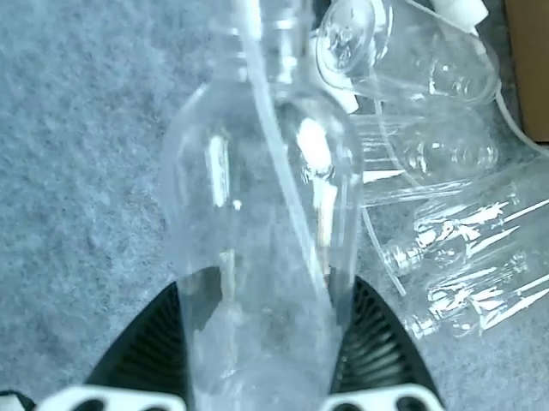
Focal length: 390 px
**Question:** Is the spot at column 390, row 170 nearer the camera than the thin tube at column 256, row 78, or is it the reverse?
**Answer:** It looks like the thin tube at column 256, row 78 is nearer.

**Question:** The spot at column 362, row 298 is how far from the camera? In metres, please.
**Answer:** It's roughly 0.109 metres from the lens.

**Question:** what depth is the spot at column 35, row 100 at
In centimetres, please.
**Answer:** That's 16.0 centimetres.

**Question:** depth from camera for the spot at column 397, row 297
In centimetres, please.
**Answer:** The camera is 22.9 centimetres from the spot at column 397, row 297.

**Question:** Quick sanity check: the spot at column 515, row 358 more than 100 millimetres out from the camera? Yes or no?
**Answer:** Yes.

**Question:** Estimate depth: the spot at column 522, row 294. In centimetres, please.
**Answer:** Somewhere near 26.2 centimetres.

